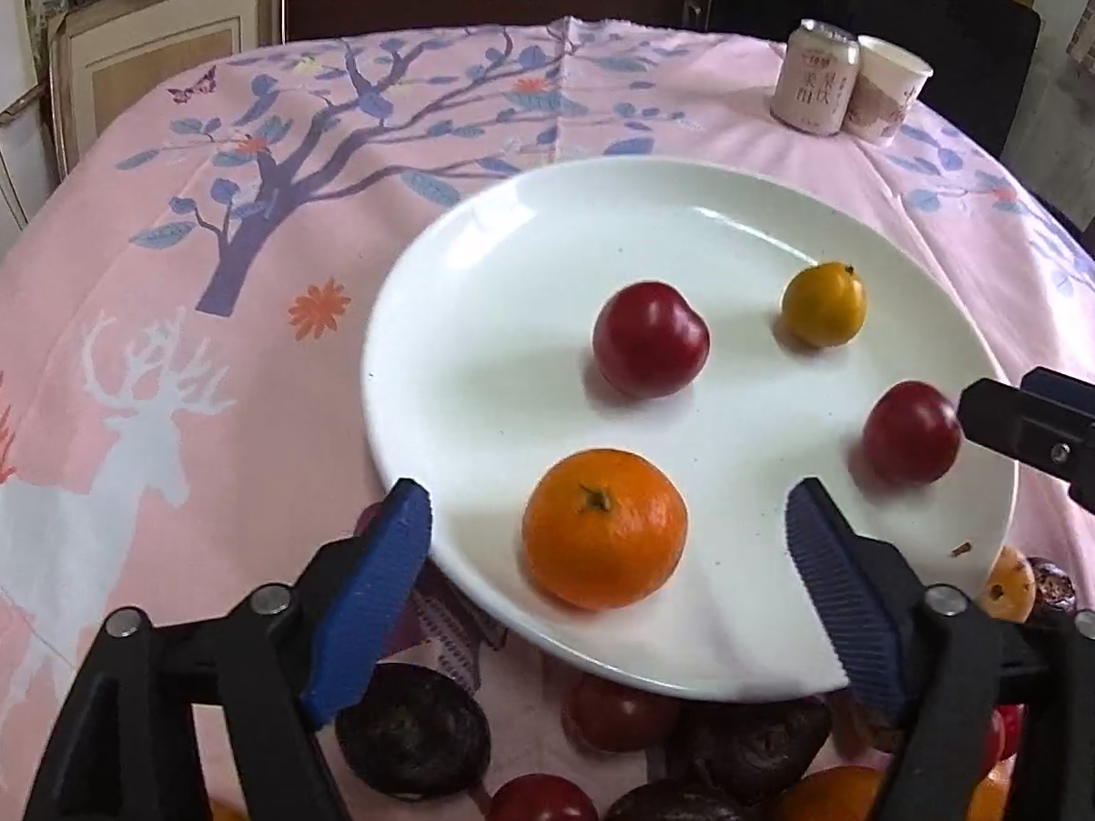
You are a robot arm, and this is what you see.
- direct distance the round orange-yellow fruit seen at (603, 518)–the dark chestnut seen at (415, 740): 7.8 centimetres
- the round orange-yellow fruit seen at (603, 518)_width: 4.2 centimetres
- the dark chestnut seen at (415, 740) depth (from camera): 11.0 centimetres
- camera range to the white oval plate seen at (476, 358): 21.0 centimetres
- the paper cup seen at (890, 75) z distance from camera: 38.8 centimetres
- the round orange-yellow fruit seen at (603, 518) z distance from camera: 13.4 centimetres
